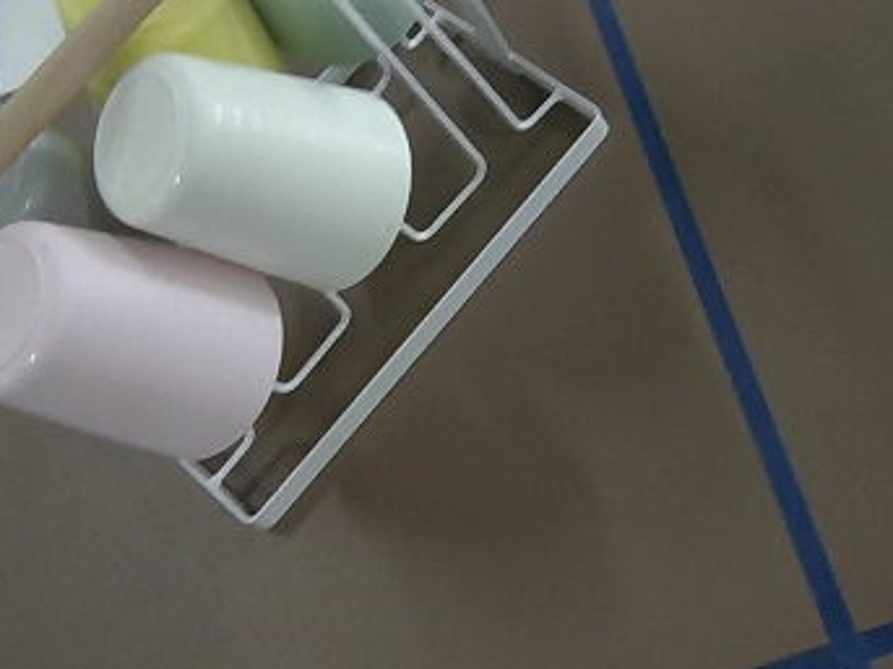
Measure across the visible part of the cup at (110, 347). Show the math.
True span ≈ 6.4 cm
Edge pixels: (85, 431), (143, 239)
Span in pixels = √((143 - 85)² + (431 - 239)²) = 201 px
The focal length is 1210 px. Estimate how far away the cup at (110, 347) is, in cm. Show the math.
Distance = focal length × true span / span in pixels = 1210 × 6.4 / 201 = 38.5 cm
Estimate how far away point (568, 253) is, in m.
0.499
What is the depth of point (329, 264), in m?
0.415
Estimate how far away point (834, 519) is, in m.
0.432
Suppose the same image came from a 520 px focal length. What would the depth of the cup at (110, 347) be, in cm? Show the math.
Distance = focal length × true span / span in pixels = 520 × 6.4 / 201 = 16.6 cm
